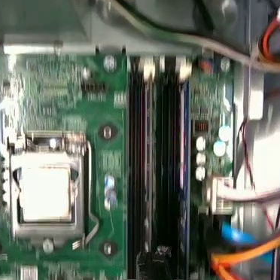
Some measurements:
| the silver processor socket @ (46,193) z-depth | 0.184 m |
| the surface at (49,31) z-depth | 0.174 m |
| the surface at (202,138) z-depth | 0.186 m |
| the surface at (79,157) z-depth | 0.187 m |
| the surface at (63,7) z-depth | 0.140 m |
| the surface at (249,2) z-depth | 0.199 m |
